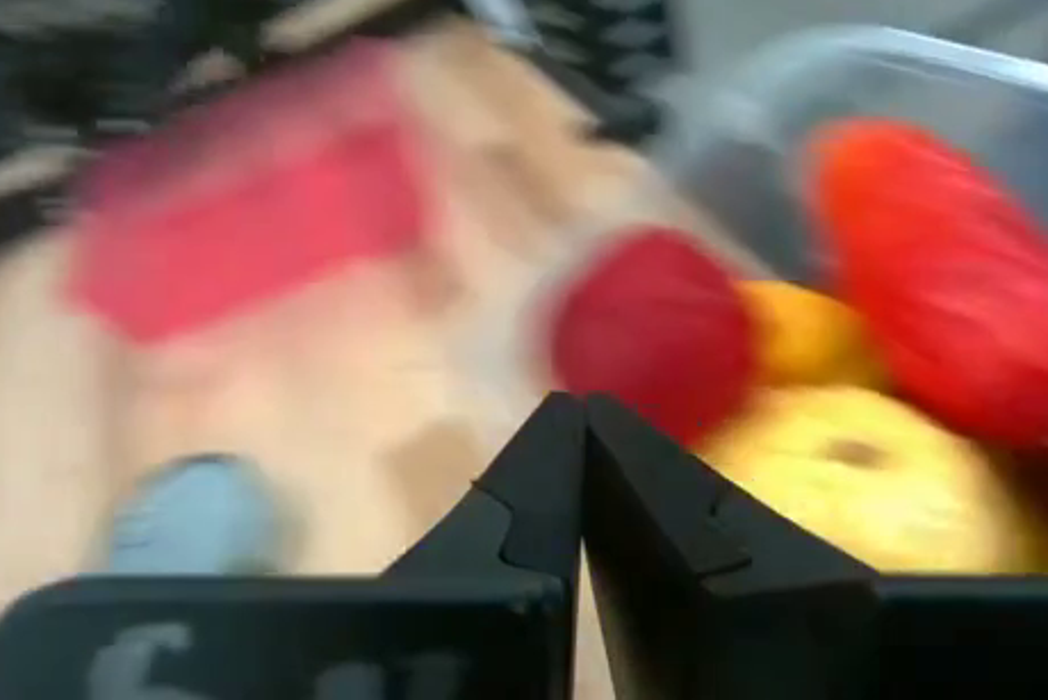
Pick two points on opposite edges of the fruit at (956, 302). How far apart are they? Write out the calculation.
Actual span ≈ 5.5 cm
Edges: (889, 371), (1036, 221)
Apparent span = √((1036 - 889)² + (371 - 221)²) = 210 px
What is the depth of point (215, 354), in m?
0.492
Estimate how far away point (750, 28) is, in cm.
207.7
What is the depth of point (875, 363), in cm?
19.9
